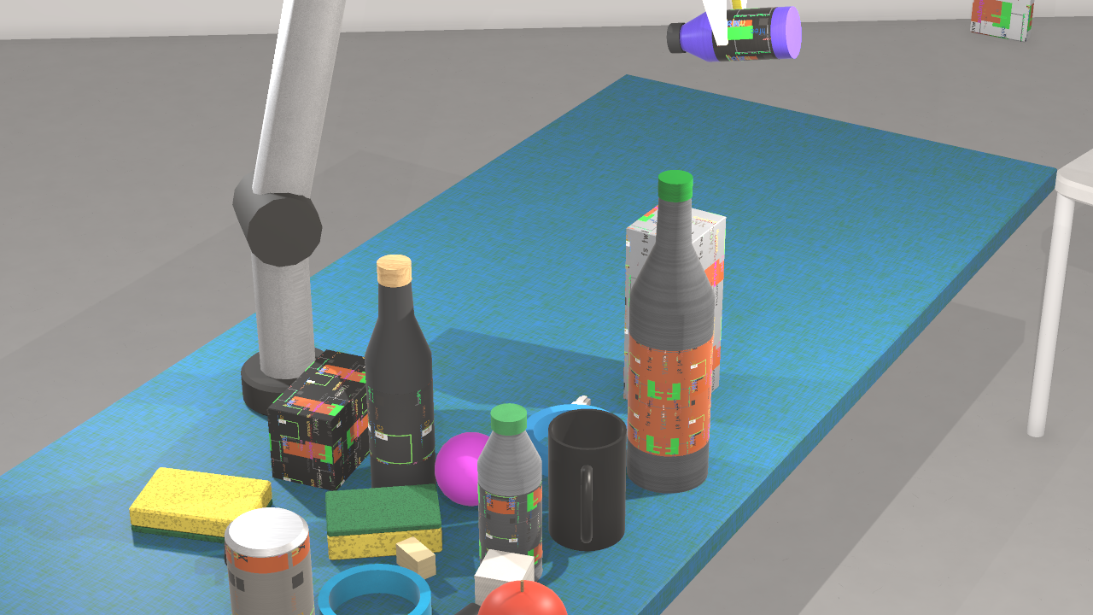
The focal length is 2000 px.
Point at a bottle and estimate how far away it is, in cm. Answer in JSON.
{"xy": [399, 384], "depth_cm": 176.1}
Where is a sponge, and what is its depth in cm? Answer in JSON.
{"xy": [195, 503], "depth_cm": 177.5}
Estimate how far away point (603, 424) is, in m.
1.763
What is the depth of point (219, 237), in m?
3.917
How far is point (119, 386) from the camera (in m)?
3.408
